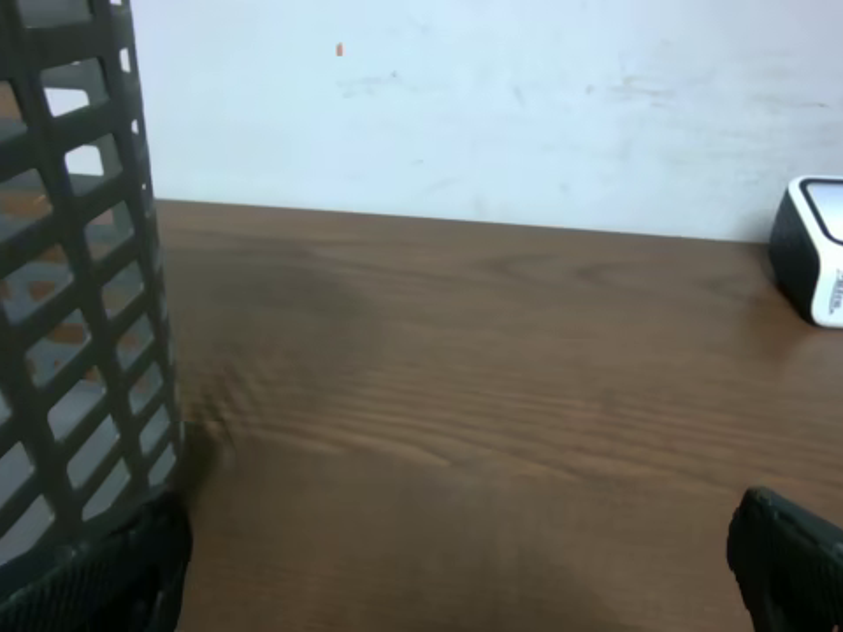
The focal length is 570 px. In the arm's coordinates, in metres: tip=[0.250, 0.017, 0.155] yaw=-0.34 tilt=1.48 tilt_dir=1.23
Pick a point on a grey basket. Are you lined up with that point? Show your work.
Grey basket: pixel (36, 427)
Where the gripper would land, going straight down: below the picture
Gap right in the picture ≈ -0.117 m
Gap up in the picture ≈ 0.055 m
Picture right, in the arm's axes = (cos(yaw), sin(yaw)) = (cos(-0.34), sin(-0.34)) = (0.943, -0.333)
Picture up, in the arm's axes = (-sin(yaw), cos(yaw)) = (0.333, 0.943)
Move = gap right × picture right + gap up × picture up = -0.117 × (0.943, -0.333) + 0.055 × (0.333, 0.943) = (-0.092, 0.091) m
New position = tip + move = (0.250, 0.017) + (-0.092, 0.091) = (0.158, 0.108) m
Distance to move = √((-0.092)² + 0.091²) = 0.129 m
Lined up (within 0.02 m)? 0.129 ≥ 0.02, so no
